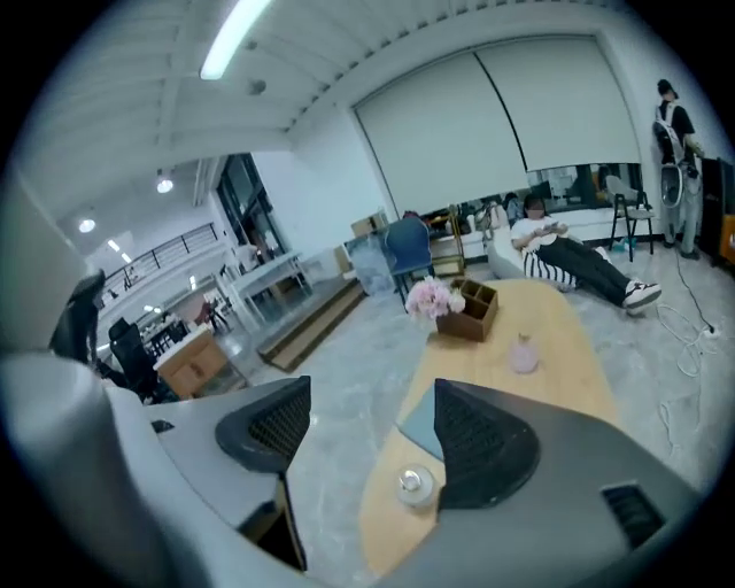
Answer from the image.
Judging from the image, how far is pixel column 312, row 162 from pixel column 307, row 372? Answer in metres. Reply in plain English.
It's about 2.93 meters.
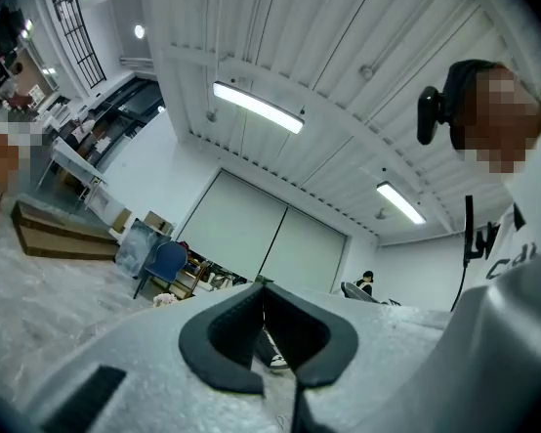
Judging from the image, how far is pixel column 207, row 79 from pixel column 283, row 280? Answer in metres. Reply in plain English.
It's about 3.72 meters.
